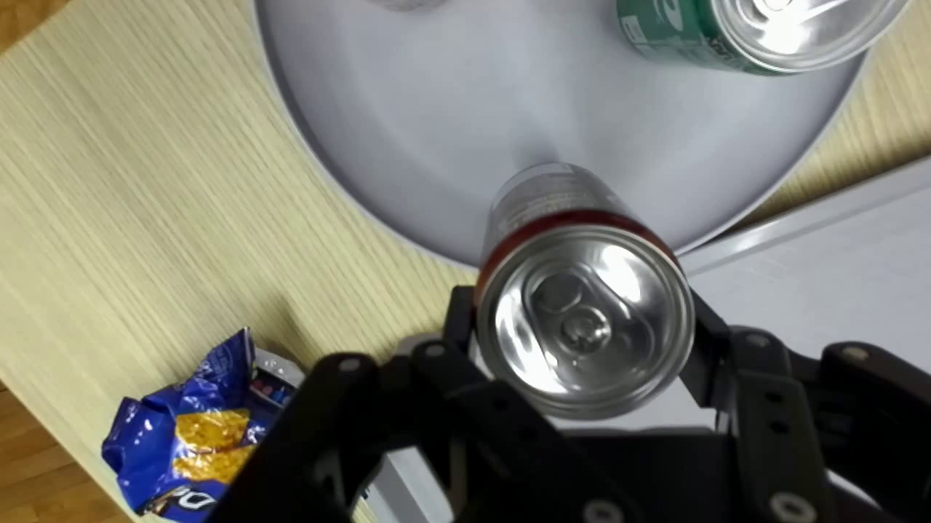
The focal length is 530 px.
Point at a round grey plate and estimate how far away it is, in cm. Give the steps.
Location: (454, 93)
Opposite edges: (301, 132), (820, 132)
Apparent span = 820 − 301 = 519 px
Actual span ≈ 23.5 cm
Distance from the camera = focal length × actual span / apparent span = 530 × 23.5 / 519 = 24.0 cm
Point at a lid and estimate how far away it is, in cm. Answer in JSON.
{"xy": [796, 35], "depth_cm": 14.1}
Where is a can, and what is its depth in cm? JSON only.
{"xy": [583, 295], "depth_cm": 14.1}
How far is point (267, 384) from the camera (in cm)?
28.9
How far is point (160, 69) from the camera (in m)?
0.258
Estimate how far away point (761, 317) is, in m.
0.278
